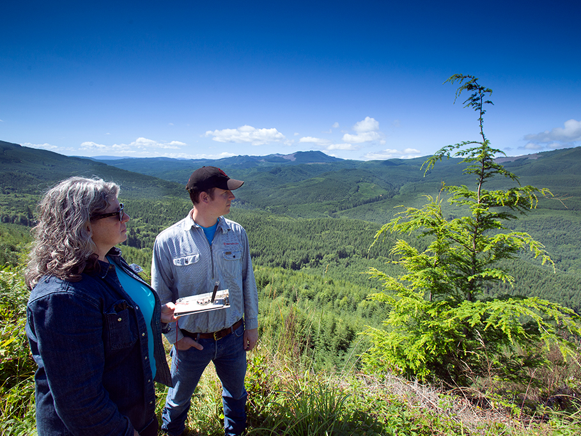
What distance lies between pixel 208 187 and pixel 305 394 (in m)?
1.92

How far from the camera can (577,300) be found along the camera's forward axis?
232 feet

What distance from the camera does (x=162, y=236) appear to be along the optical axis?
6.77 ft

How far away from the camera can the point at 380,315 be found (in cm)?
3727

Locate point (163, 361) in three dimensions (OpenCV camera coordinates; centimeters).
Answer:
(-87, 98, 178)

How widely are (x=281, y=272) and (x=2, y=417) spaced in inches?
2261

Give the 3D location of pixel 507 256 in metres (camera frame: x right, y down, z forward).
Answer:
(3.96, 0.71, 4.77)

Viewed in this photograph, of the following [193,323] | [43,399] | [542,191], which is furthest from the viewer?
[542,191]

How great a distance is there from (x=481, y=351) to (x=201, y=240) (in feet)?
17.1

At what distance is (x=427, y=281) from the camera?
5292mm

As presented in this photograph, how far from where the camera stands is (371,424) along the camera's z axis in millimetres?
2265

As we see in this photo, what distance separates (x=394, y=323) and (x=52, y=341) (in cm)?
558

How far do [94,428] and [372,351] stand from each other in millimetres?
5300

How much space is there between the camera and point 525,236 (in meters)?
4.50

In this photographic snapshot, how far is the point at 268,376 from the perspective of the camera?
8.71 feet

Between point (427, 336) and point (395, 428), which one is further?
point (427, 336)

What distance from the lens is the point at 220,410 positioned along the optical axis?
2.42m

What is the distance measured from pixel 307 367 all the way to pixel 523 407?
289 cm

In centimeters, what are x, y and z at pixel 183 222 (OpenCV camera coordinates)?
(-90, 5, 220)

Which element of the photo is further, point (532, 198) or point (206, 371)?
point (532, 198)

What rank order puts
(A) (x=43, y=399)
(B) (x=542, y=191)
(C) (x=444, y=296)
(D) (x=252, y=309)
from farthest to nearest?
(C) (x=444, y=296)
(B) (x=542, y=191)
(D) (x=252, y=309)
(A) (x=43, y=399)

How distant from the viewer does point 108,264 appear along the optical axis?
1.38m

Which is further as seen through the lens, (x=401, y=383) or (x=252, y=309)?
(x=401, y=383)
